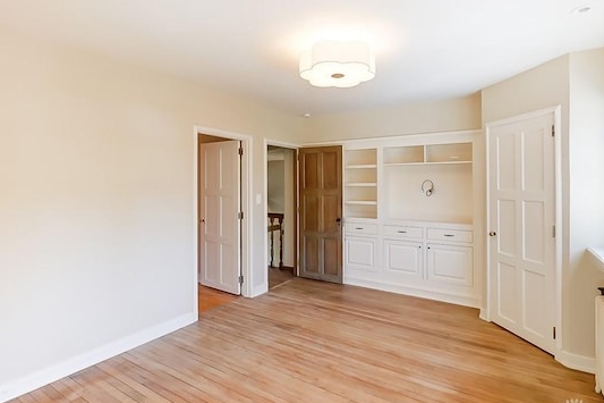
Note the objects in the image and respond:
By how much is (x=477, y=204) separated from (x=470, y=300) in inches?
45.4

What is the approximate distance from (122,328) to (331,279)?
9.32 ft

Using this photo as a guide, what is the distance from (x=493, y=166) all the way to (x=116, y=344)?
388 cm

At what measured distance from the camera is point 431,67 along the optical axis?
9.70 feet

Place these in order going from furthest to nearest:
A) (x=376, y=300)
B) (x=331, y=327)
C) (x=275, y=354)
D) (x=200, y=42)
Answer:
(x=376, y=300) → (x=331, y=327) → (x=275, y=354) → (x=200, y=42)

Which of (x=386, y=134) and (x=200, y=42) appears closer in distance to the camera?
(x=200, y=42)

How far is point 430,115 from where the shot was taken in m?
4.29

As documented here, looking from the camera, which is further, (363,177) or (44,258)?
(363,177)

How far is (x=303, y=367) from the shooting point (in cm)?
279

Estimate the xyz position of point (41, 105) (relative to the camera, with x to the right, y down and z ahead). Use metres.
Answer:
(-1.89, -0.70, 2.57)

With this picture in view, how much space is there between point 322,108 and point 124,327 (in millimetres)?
3386

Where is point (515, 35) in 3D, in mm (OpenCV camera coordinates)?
(1500, -1164, 2280)

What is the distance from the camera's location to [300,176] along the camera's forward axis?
536 cm

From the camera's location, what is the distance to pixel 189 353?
308 cm

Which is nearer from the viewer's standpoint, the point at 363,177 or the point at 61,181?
the point at 61,181

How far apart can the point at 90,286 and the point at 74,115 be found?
1.37 m

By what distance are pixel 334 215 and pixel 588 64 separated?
3353 mm

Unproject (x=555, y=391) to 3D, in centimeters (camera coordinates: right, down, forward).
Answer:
(177, 131, 234)

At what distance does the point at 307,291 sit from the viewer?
478 centimetres

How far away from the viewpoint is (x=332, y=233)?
5131 millimetres

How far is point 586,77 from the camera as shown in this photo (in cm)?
249

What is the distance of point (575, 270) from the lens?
8.53 ft

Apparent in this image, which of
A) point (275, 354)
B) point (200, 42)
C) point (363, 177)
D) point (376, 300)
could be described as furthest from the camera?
point (363, 177)
